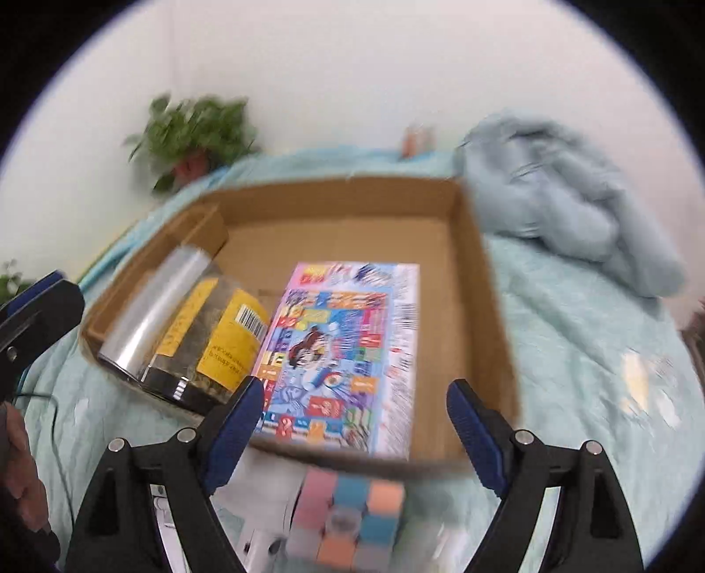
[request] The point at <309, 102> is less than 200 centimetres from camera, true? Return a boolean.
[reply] true
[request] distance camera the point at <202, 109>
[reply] 59.2 centimetres
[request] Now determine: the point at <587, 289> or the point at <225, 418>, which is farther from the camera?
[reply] the point at <587, 289>
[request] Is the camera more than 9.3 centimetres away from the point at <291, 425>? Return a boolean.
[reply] true
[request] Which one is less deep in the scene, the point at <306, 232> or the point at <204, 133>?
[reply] the point at <306, 232>
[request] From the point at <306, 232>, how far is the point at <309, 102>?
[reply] 62.6 centimetres
